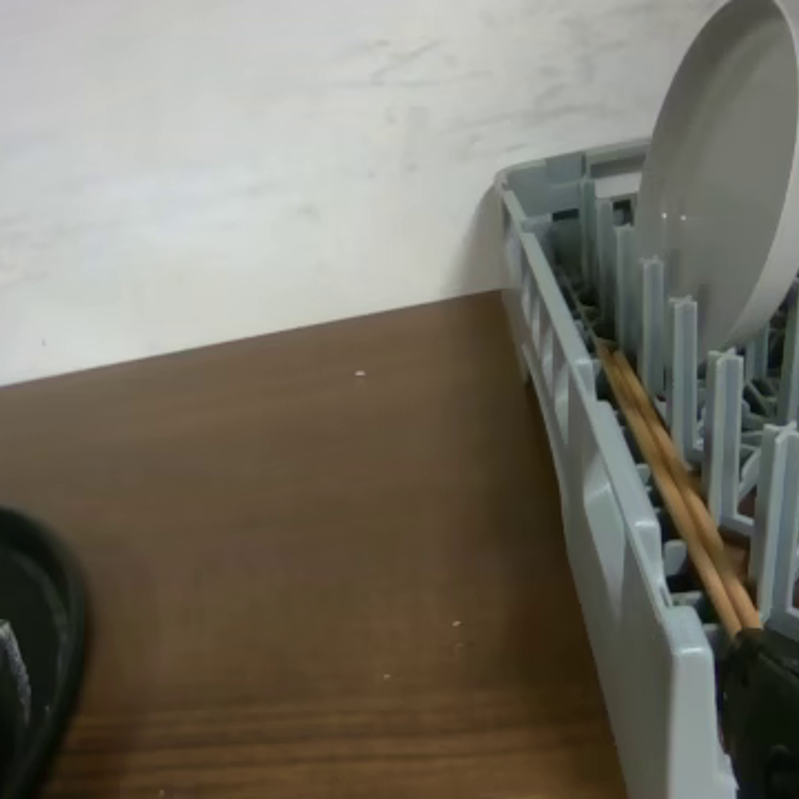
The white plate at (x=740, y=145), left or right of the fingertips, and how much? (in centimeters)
right by 19.6
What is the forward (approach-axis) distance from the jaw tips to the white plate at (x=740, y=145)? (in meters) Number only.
0.326
